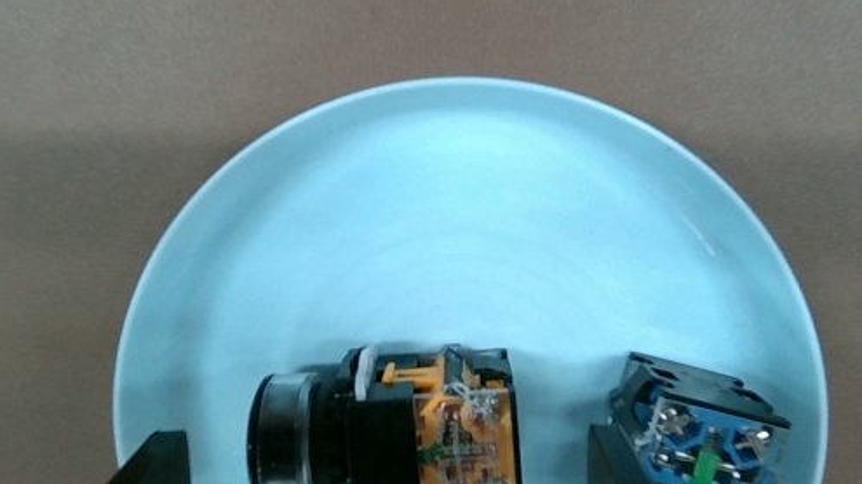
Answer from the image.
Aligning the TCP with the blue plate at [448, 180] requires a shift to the right.
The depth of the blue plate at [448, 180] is 0.183 meters.
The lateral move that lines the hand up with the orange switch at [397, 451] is 0.001 meters to the right.
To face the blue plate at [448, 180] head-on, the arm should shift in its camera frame up.
